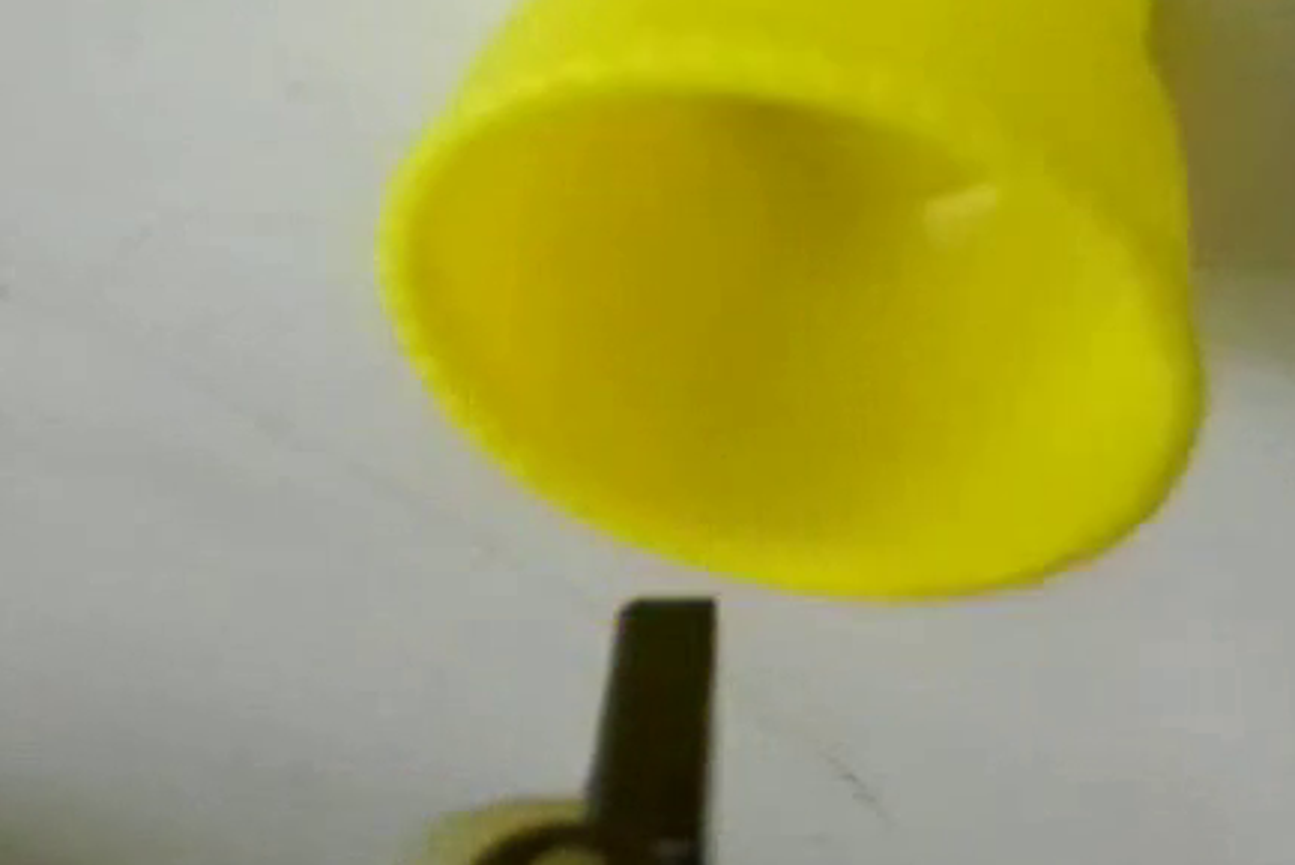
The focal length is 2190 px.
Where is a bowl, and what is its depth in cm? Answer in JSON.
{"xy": [788, 255], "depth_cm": 17.9}
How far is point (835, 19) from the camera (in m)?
0.13
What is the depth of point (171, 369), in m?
0.23
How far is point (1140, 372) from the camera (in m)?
0.15
